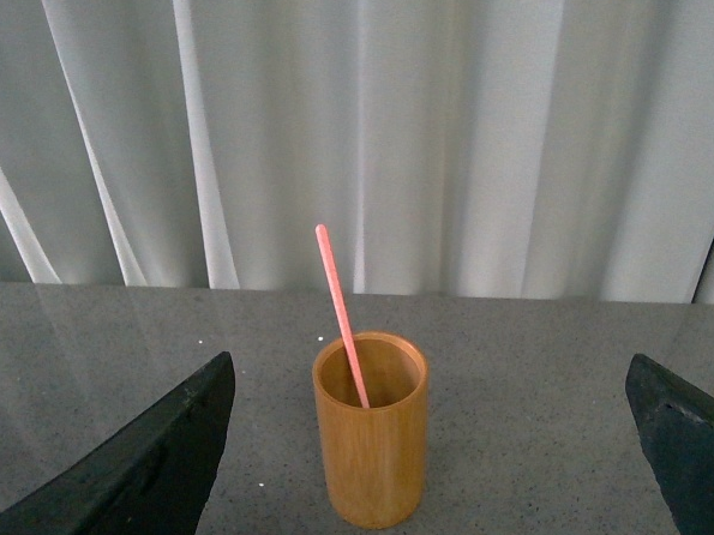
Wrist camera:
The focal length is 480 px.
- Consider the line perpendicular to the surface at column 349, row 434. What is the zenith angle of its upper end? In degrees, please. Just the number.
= 90
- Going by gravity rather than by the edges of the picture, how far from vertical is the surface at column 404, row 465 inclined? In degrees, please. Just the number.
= 1
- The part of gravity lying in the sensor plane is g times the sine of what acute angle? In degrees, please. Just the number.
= 60
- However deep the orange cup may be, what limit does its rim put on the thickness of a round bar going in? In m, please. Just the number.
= 0.074
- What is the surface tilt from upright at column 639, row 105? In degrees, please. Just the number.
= 4
